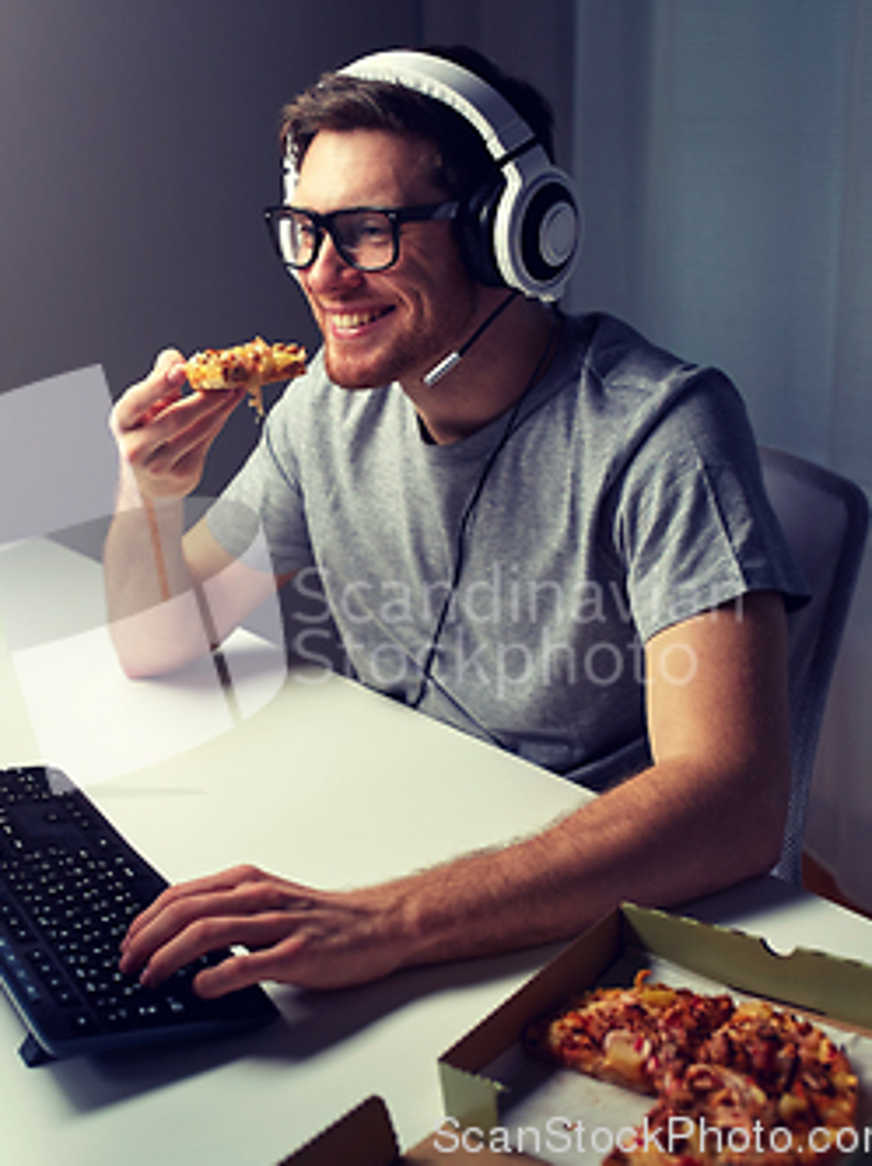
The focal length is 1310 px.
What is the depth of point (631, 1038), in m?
0.783
